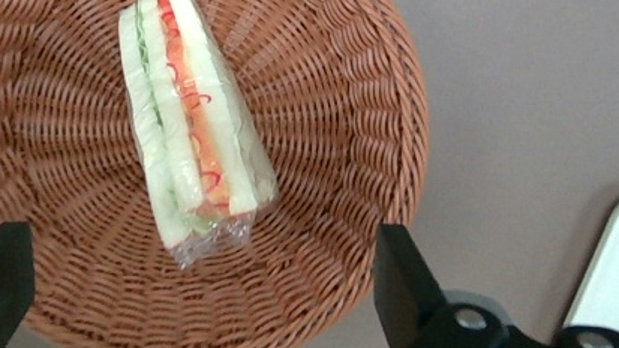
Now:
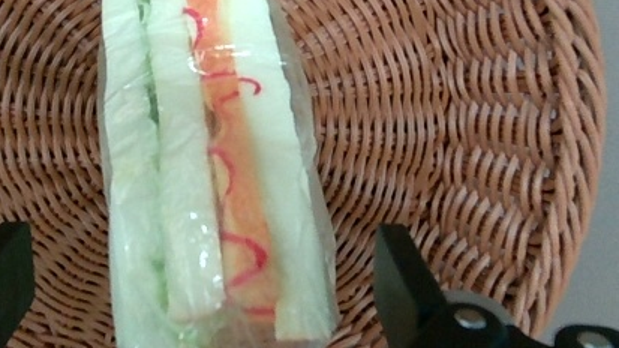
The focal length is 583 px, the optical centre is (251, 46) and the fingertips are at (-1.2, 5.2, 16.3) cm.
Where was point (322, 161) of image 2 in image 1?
[273, 135]
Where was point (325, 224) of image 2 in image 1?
[261, 162]
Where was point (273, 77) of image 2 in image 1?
[217, 91]
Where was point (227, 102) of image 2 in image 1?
[194, 108]
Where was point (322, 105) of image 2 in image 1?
[266, 101]
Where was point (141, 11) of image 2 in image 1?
[144, 68]
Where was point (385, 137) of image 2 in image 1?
[309, 113]
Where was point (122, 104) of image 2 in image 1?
[142, 119]
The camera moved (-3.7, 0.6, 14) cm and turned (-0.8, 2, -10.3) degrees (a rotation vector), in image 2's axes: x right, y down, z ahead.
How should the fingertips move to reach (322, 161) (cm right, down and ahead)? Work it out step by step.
Match in image 1: (273, 135)
Lens distortion: small
With the camera's turn undone = (273, 135) rotated by (0.8, -2, 10.3) degrees = (237, 127)
Disparity in x = 237 − 322 = -85 px
Pixels from centre = 237 − 251 = -14 px
Depth = (focal length × move right − pixels from centre × move ahead) / disparity = (583 × (-3.7) − (-14) × 14) / (-85) = (-2157.1 − (-196)) / (-85) = -1961.1 / (-85) = 23.1 cm
Right of the camera = (x − centre x) × depth / focal length = (322 − 251) × 23.1 / 583 = 2.8 cm
Down from the camera = (y − centre y) × depth / focal length = (161 − 46) × 23.1 / 583 = 4.6 cm
Offset = (right, down, depth) − fingertips = (2.8, 4.6, 23.1) − (-1.2, 5.2, 16.3) = (4.0, -0.6, 6.8) cm
Between the fingers? no
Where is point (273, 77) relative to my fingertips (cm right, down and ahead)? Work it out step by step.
Match in image 1: (217, 91)
Lens distortion: small
With the camera's turn undone = (217, 91) rotated by (0.8, -2, 10.3) degrees = (190, 74)
Disparity in x = 190 − 273 = -83 px
Pixels from centre = 190 − 251 = -61 px
Depth = (focal length × move right − pixels from centre × move ahead) / disparity = (583 × (-3.7) − (-61) × 14) / (-83) = (-2157.1 − (-854)) / (-83) = -1303.1 / (-83) = 15.7 cm
Right of the camera = (x − centre x) × depth / focal length = (273 − 251) × 15.7 / 583 = 0.6 cm
Down from the camera = (y − centre y) × depth / focal length = (77 − 46) × 15.7 / 583 = 0.8 cm
Offset = (right, down, depth) − fingertips = (0.6, 0.8, 15.7) − (-1.2, 5.2, 16.3) = (1.8, -4.4, -0.6) cm
Between the fingers? no
